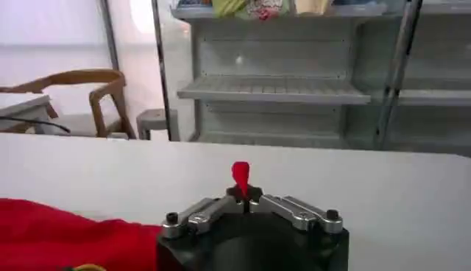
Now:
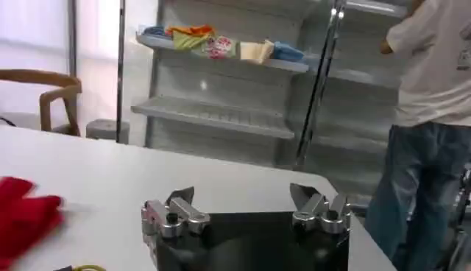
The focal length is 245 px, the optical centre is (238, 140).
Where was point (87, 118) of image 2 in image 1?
[136, 110]
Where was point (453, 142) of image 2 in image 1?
out of view
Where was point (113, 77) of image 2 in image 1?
[155, 63]
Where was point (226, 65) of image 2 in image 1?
[276, 25]
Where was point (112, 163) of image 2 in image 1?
[173, 171]
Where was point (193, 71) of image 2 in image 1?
[236, 41]
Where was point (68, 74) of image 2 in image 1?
[111, 68]
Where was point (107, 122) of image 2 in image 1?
[155, 112]
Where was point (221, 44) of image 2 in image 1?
[270, 0]
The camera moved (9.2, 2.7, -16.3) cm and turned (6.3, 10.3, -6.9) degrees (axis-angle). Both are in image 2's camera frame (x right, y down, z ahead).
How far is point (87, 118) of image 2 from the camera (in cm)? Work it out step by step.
Same point in image 1: (136, 110)
Lens distortion: small
Corrected for the turn = (136, 110) rotated by (-6.3, -10.3, 6.9) degrees = (84, 120)
Shift in x = 84 - 87 = -3 px, too small to triangulate
Estimated depth: about 195.5 cm
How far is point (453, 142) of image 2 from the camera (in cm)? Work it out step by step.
Same point in image 1: out of view, so can't triangulate
Estimated depth: about 94.2 cm
